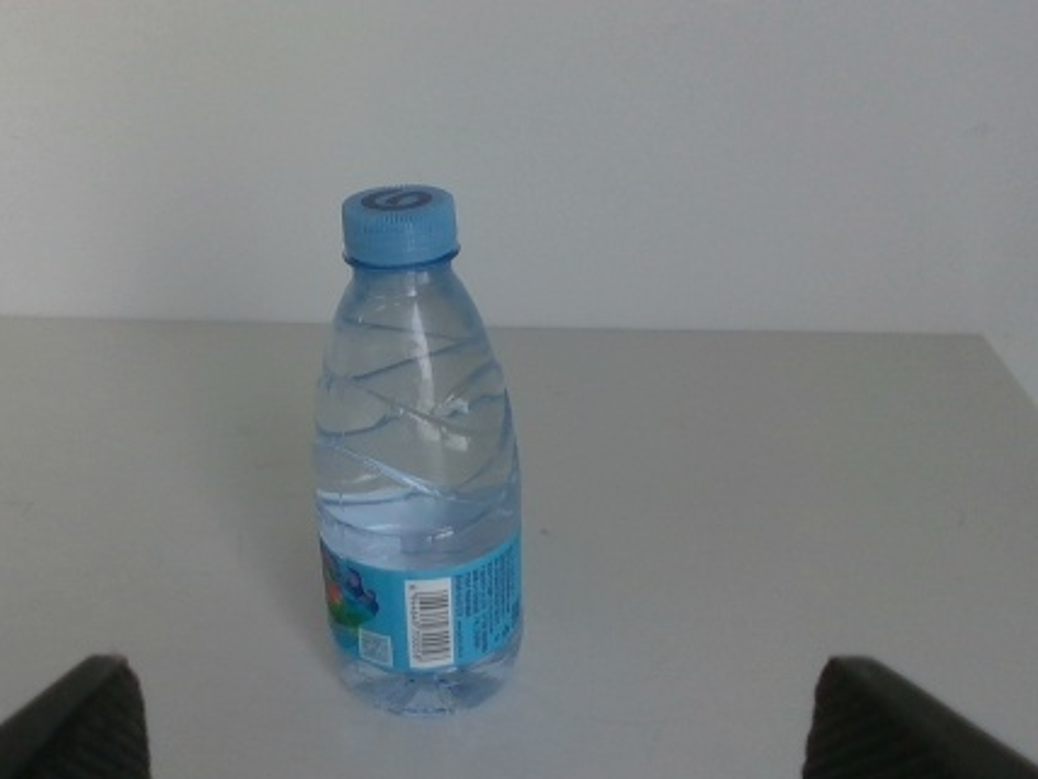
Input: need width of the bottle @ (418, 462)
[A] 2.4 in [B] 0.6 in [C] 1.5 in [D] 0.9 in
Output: A
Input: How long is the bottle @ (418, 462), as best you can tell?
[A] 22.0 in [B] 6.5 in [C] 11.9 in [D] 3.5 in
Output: B
